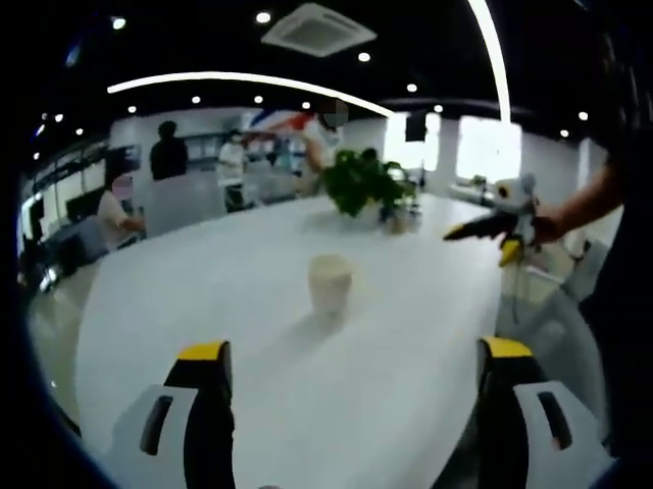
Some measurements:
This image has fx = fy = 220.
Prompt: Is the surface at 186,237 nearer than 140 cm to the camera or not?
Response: Yes

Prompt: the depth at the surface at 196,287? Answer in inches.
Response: Approximately 16.9 in.

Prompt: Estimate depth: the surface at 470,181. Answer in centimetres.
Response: About 377.1 cm from the camera.

